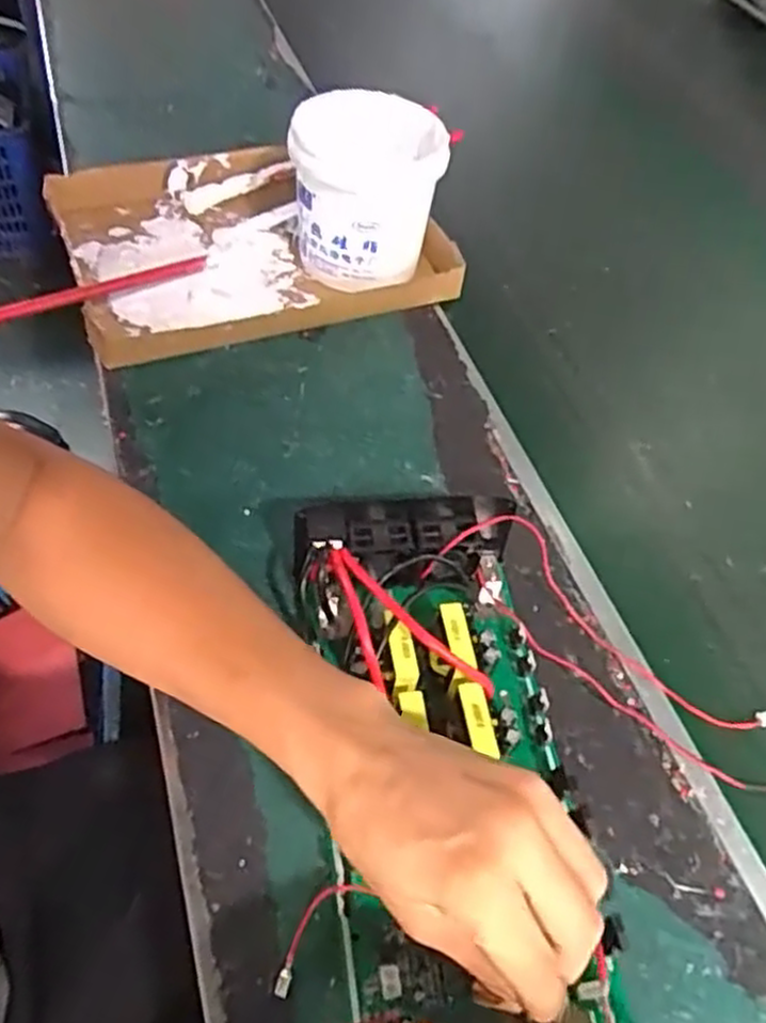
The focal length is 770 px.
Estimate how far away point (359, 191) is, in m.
0.60
